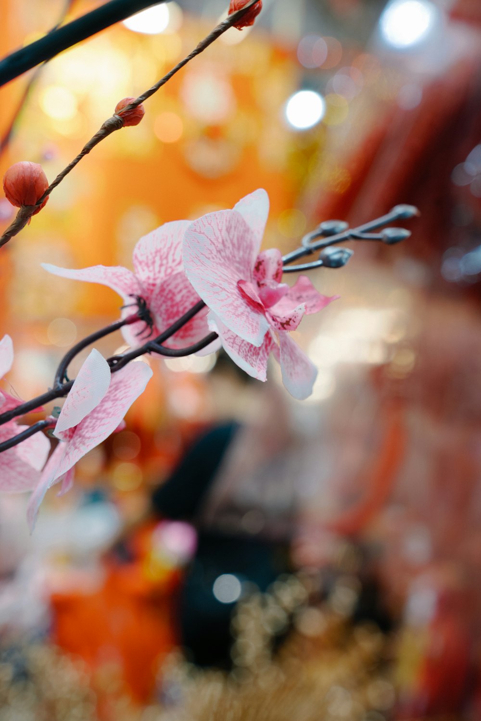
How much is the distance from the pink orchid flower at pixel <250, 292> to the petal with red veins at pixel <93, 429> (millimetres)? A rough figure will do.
76

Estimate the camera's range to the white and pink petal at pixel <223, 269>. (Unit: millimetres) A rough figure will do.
263

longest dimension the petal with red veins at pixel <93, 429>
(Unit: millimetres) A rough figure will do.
71

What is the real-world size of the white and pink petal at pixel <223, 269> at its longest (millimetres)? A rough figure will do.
49

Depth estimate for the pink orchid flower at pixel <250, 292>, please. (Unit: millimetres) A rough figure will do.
264

